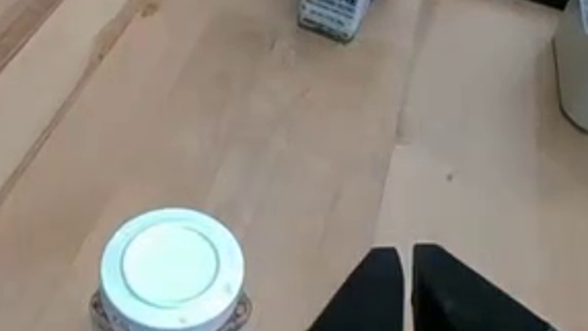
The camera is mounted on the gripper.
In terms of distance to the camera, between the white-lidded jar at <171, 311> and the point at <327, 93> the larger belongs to the point at <327, 93>.
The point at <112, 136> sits 15 inches from the camera.
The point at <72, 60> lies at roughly 16 inches from the camera.
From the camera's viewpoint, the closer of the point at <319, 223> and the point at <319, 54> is the point at <319, 223>.
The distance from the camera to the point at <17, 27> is 17 inches.
